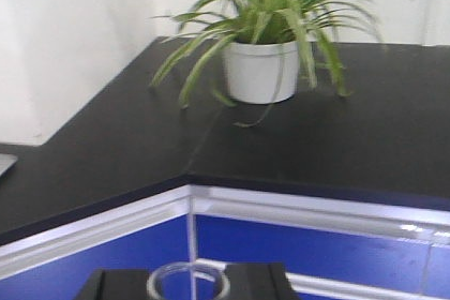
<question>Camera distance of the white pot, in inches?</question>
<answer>40.8in.</answer>
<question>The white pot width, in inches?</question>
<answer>5.6in.</answer>
